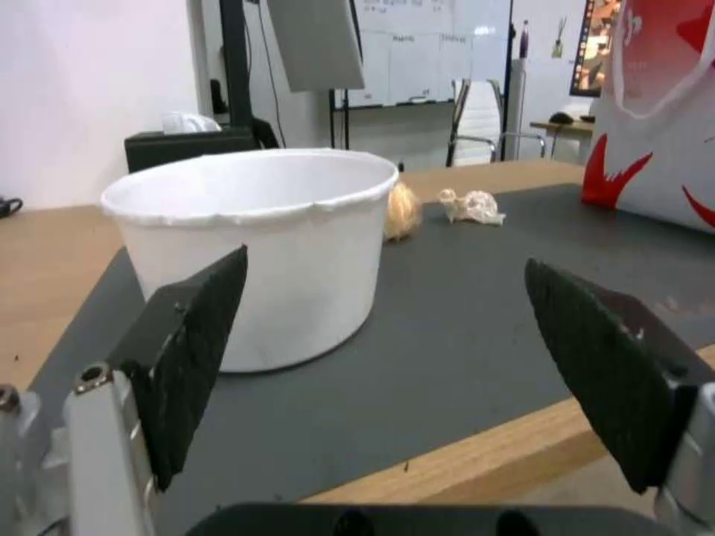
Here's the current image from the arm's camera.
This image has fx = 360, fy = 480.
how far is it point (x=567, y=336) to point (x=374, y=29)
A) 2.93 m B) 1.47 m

A) 2.93 m

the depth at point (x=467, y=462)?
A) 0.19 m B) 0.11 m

A) 0.19 m

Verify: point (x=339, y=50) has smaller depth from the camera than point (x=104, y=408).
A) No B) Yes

A) No

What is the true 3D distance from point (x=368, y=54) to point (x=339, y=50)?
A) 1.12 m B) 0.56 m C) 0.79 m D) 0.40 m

A) 1.12 m

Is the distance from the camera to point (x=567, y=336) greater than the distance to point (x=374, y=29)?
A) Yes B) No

B) No

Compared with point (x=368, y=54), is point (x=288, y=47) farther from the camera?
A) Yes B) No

B) No

